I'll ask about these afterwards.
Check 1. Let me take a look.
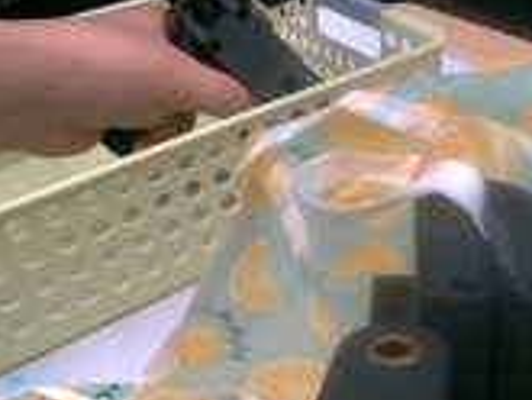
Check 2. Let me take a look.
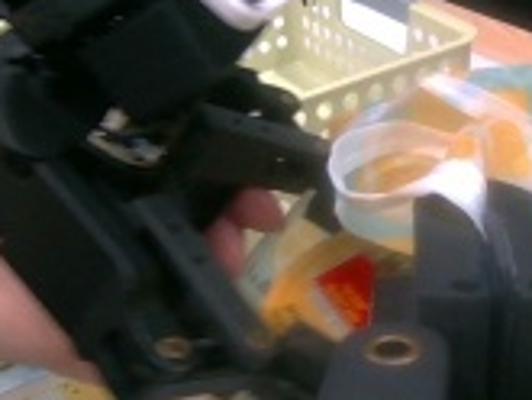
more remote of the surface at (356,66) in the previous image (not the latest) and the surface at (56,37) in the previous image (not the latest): surface at (356,66) in the previous image (not the latest)
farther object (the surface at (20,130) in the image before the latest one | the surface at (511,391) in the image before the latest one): surface at (20,130) in the image before the latest one
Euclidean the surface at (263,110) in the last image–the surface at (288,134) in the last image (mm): 12
